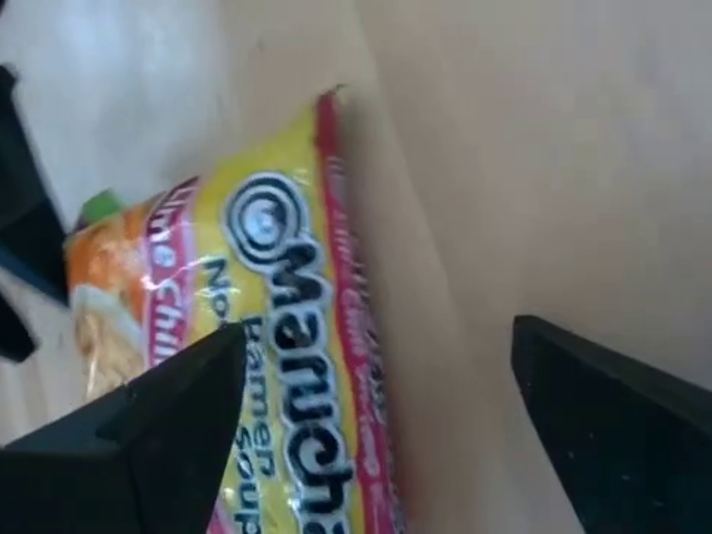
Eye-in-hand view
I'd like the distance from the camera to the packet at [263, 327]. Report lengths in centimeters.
Maybe 11.3 centimeters.
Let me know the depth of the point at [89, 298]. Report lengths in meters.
Depth: 0.136 meters.
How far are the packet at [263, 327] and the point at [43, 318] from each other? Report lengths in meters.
approx 0.170 meters
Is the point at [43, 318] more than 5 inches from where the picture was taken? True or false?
true
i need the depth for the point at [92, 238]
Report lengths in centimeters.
Somewhere near 13.7 centimeters.
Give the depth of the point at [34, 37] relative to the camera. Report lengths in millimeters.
Around 213 millimeters.
